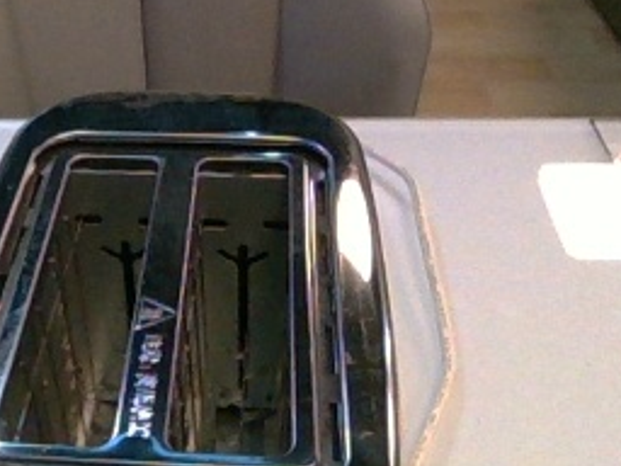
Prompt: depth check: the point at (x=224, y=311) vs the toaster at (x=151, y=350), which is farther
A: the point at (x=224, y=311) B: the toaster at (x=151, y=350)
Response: A: the point at (x=224, y=311)

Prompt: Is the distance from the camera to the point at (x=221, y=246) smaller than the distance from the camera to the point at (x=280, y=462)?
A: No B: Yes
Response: A: No

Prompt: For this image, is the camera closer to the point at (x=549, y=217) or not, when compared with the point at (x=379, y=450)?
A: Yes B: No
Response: B: No

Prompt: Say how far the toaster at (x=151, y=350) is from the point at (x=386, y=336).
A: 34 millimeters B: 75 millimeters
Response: B: 75 millimeters

